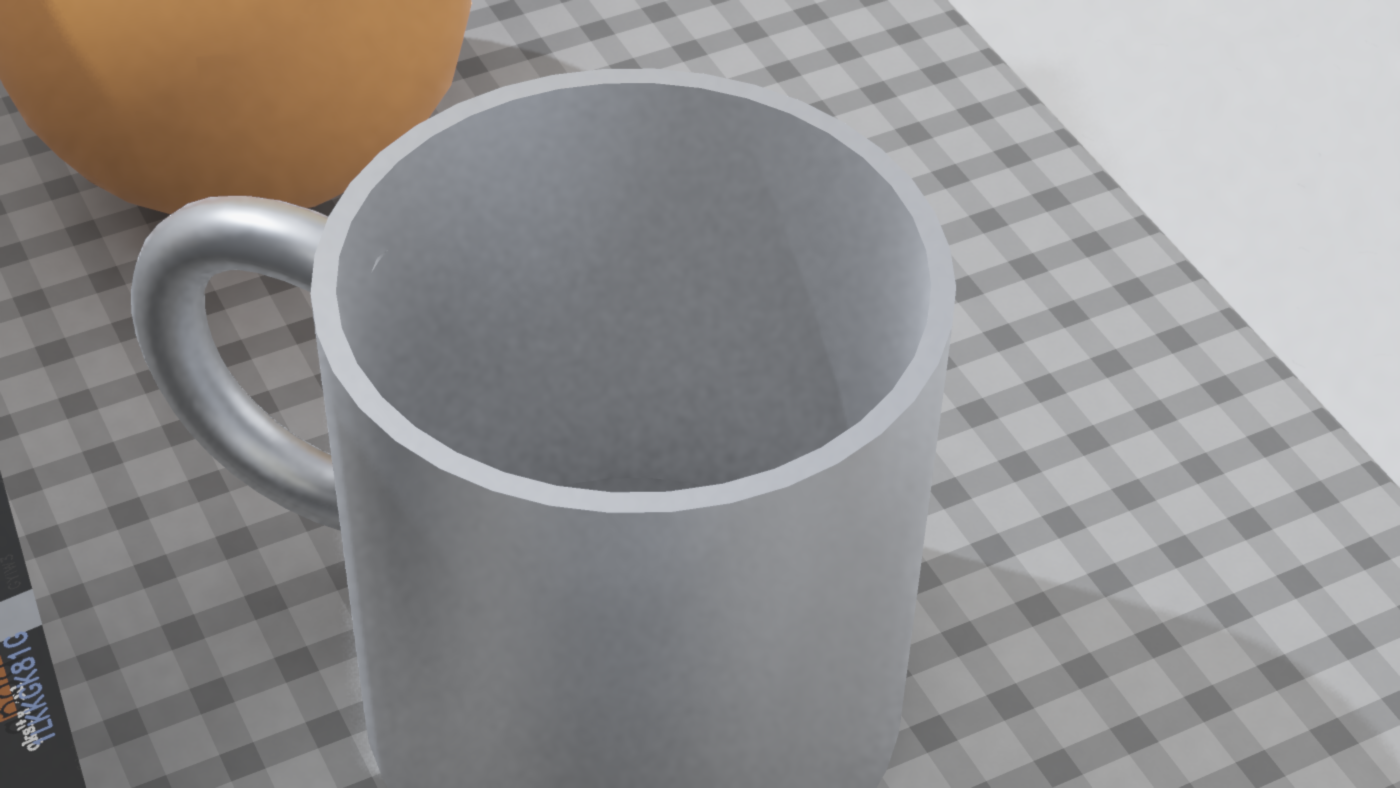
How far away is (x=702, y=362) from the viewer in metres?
0.36

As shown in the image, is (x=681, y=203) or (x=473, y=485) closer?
(x=473, y=485)

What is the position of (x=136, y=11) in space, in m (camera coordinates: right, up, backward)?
(-0.085, 0.058, -0.377)

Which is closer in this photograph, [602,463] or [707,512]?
[707,512]

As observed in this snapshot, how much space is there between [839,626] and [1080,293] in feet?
0.43

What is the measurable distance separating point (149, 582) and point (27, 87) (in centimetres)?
8.3

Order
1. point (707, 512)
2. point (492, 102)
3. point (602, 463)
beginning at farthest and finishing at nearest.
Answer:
point (602, 463)
point (492, 102)
point (707, 512)

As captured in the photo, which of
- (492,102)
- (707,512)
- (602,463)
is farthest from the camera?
(602,463)

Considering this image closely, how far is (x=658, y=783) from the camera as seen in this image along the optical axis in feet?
1.03

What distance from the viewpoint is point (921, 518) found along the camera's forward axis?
316 millimetres

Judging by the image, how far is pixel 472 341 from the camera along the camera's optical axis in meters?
0.35

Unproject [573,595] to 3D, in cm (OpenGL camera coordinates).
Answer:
(-1.5, -2.3, -28.8)

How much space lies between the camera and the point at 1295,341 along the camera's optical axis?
134.0cm

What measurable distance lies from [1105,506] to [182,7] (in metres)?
0.16

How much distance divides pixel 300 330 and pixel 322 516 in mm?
62

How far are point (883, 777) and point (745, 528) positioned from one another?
0.08 m

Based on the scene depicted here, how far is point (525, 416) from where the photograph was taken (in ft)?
1.21

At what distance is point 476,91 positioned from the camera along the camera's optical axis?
17.89 inches

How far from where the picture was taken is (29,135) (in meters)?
0.44

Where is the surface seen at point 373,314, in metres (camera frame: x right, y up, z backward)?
(-0.042, 0.010, -0.324)

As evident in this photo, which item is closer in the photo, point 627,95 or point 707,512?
point 707,512

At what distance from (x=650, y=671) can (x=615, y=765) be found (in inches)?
0.77

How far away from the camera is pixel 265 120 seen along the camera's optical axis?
15.20 inches
